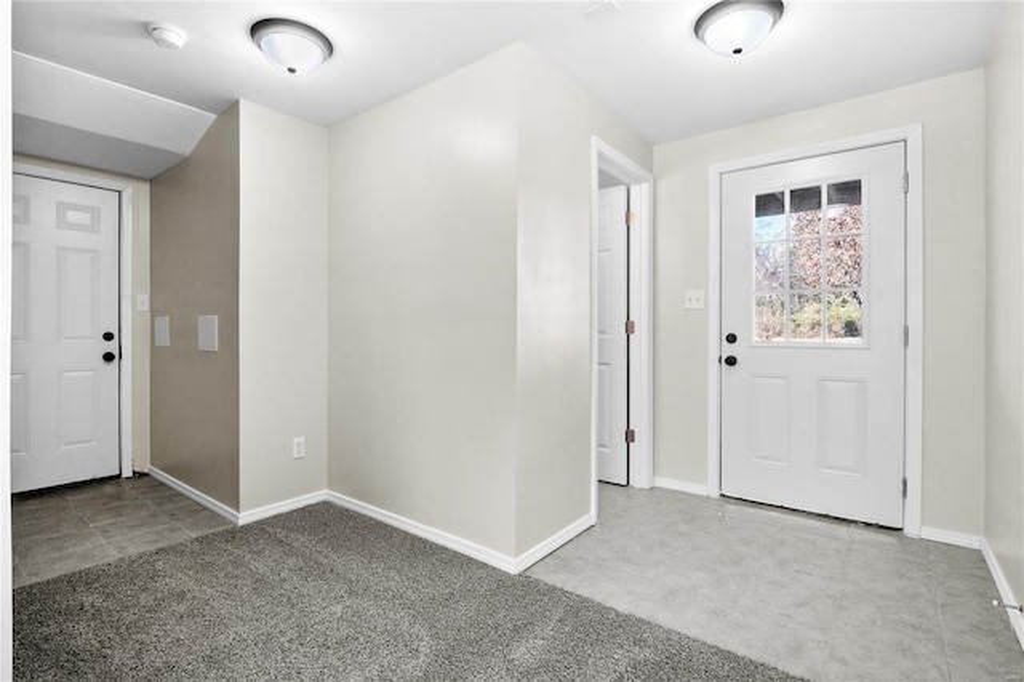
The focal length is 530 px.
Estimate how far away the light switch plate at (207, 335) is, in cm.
309.0
